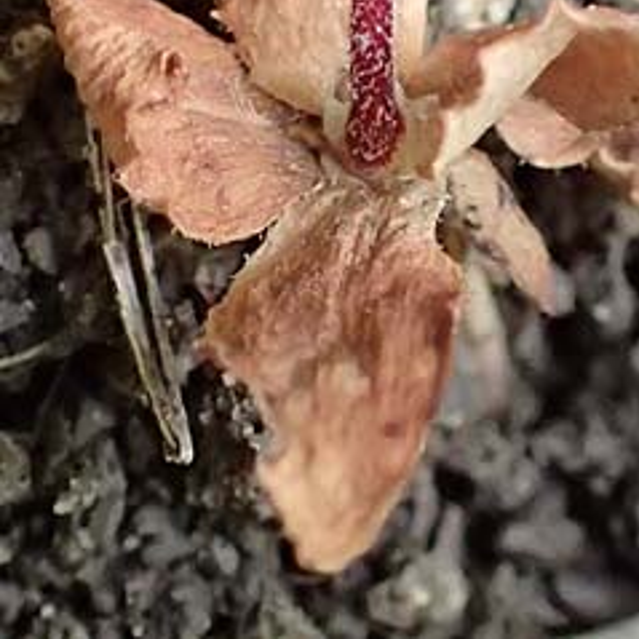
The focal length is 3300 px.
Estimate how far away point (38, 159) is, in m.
0.108
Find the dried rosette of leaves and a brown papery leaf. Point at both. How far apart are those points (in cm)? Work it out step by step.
Dried rosette of leaves: at (332, 223), depth ≈ 10.1 cm
Brown papery leaf: at (343, 356), depth ≈ 9.7 cm
Difference in the image plane ≈ 0.4 cm
Depth difference = 10.1 - 9.7 = 0.4 cm
Straight-line distance = sqrt(difference in the image plane^2 + depth difference^2) = sqrt(0.4^2 + 0.4^2) = 0.6 cm
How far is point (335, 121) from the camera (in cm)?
10.3
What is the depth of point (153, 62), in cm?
9.9
